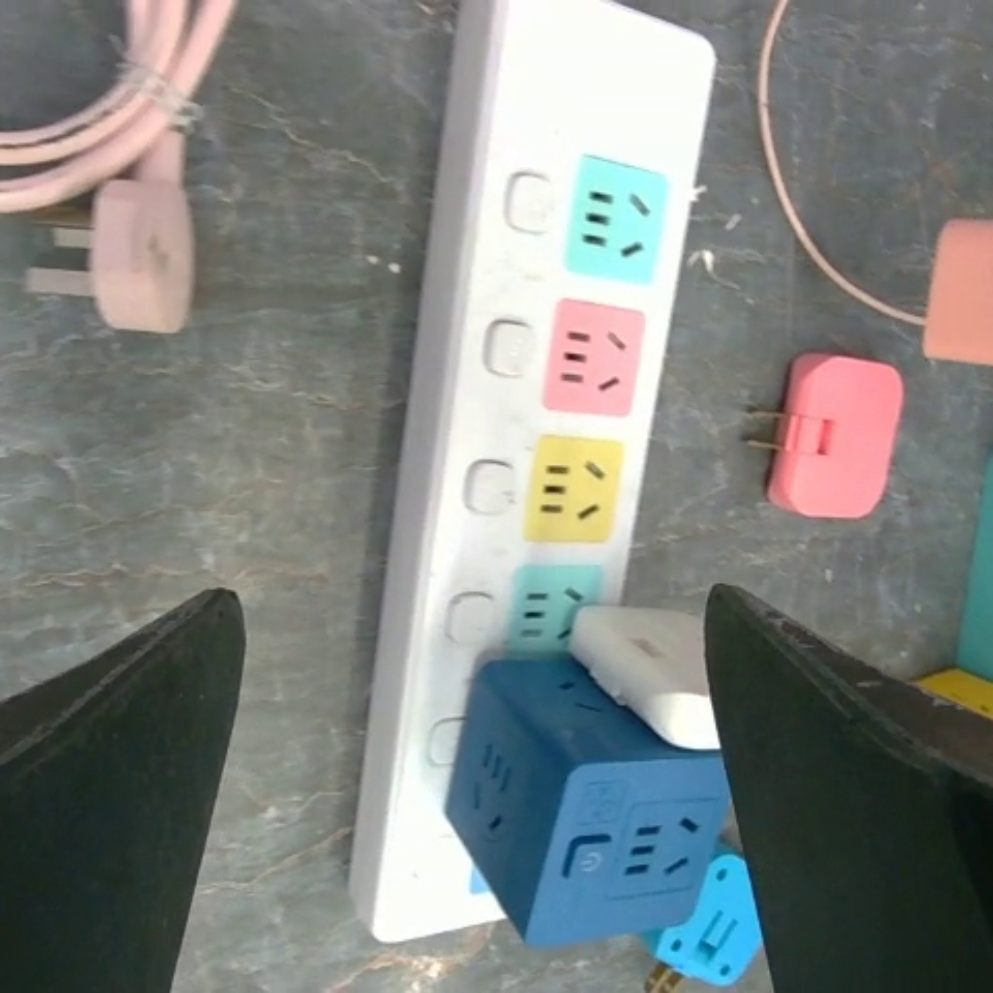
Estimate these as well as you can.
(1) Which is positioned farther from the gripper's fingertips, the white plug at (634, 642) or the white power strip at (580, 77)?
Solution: white power strip
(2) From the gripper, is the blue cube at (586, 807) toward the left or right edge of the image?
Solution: right
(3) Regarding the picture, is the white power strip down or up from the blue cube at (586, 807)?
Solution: up
